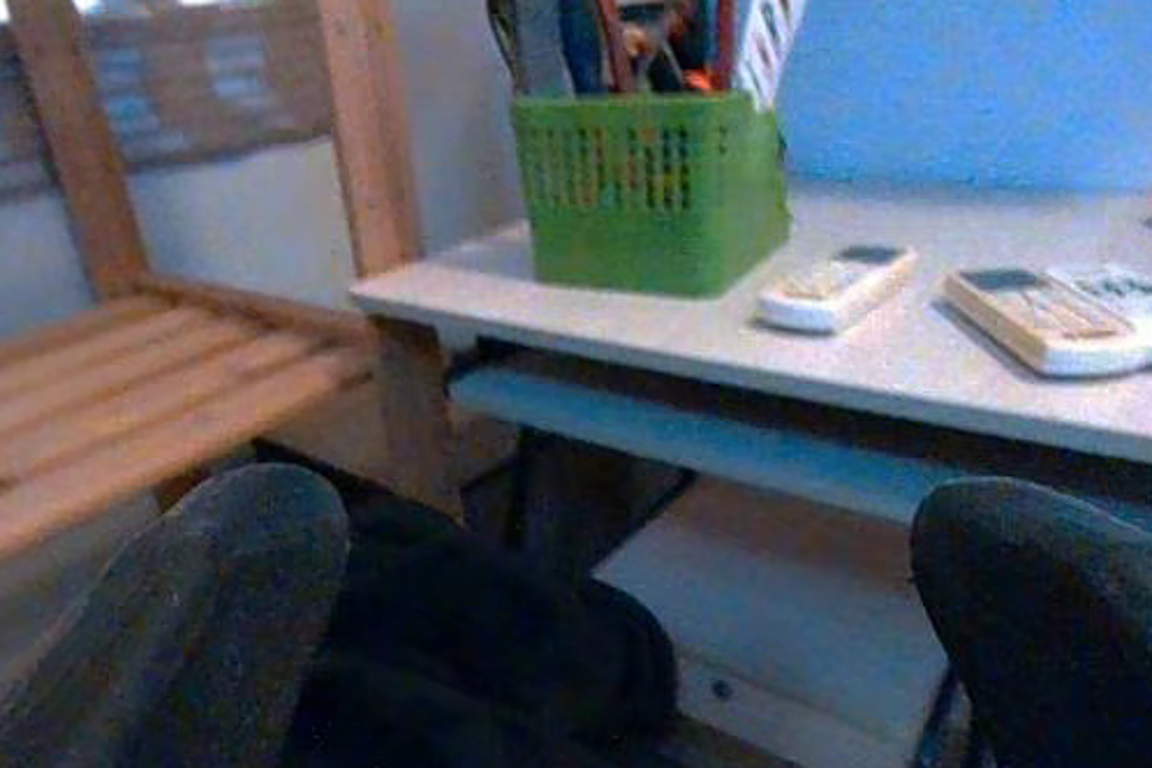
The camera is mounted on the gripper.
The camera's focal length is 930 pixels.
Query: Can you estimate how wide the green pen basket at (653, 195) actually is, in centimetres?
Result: 11.6 centimetres
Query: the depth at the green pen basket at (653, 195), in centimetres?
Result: 55.2 centimetres
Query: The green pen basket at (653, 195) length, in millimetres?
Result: 173 millimetres
